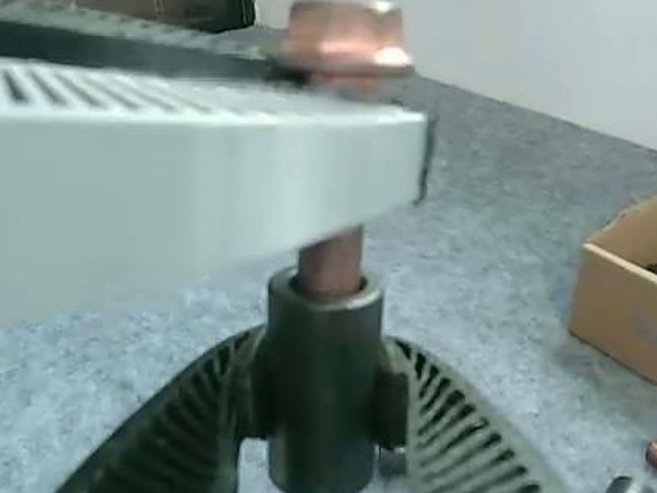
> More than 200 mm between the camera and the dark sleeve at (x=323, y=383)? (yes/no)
no
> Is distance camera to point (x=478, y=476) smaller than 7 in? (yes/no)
yes
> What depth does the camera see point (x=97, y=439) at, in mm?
301 mm
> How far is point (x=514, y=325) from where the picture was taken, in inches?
13.5 in
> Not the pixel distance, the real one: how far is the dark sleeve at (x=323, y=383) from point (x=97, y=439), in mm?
223 mm
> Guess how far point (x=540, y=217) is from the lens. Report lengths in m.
0.424 m
